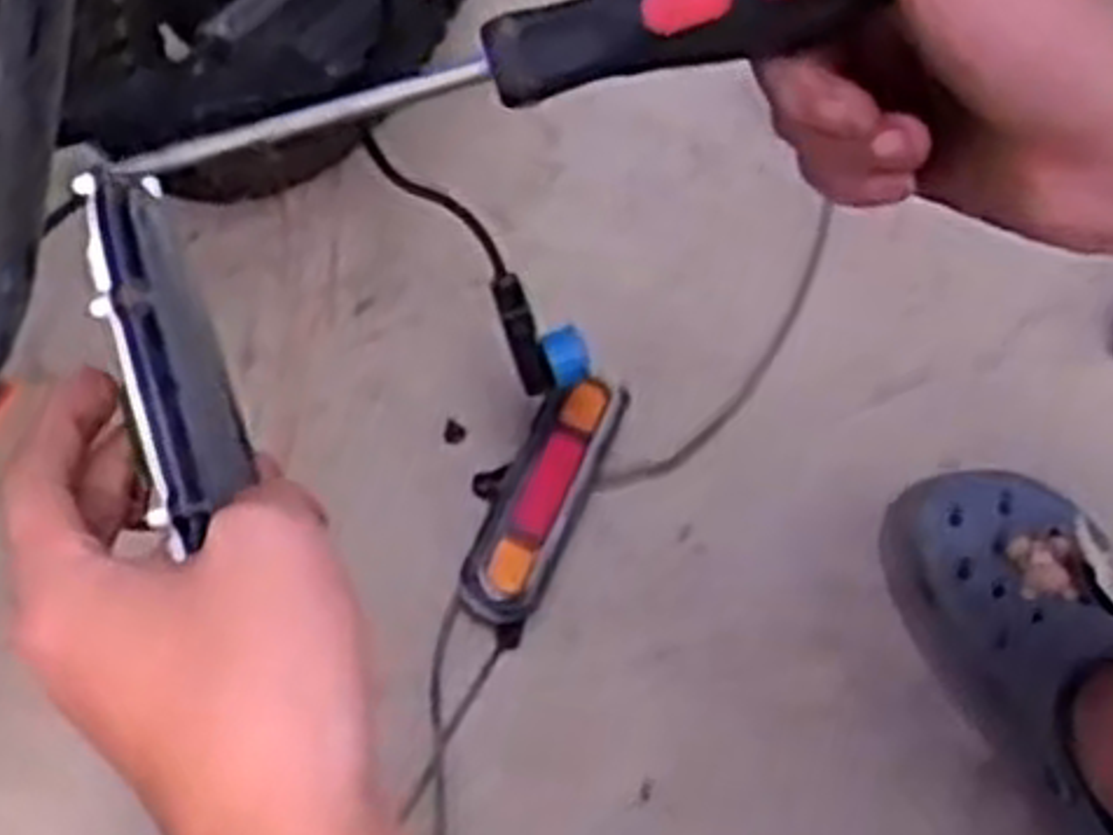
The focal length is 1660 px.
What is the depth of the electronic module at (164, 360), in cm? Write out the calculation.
Endpoints: (99, 165), (202, 545)
True size: about 9.9 cm
Size in pixels = sqrt((202 - 99)^2 + (545 - 165)^2) = 394 px
Depth = focal length * true size / size in pixels = 1660 * 9.9 / 394 = 41.7 cm
